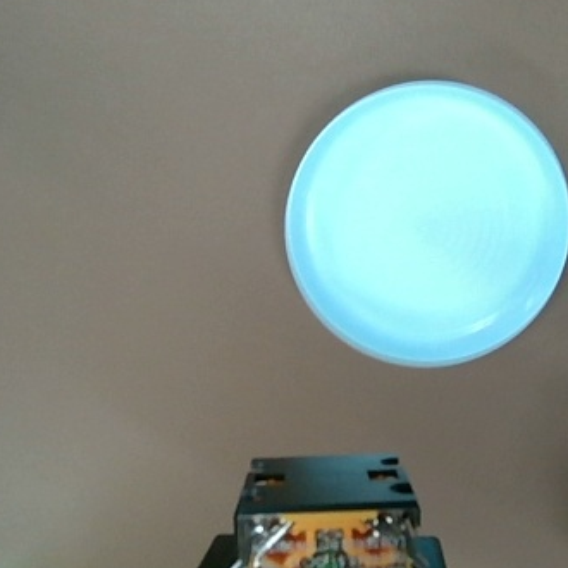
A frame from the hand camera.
**Find the real distance, not the image one, between the orange switch seen at [327, 556] and the blue plate seen at [427, 226]. I need it in cm.**
About 35.0 cm apart.

**Quick check: width of the blue plate, in cm?**
roughly 18.6 cm

**what depth is the orange switch at
I need it in cm.**
Somewhere near 12.6 cm.

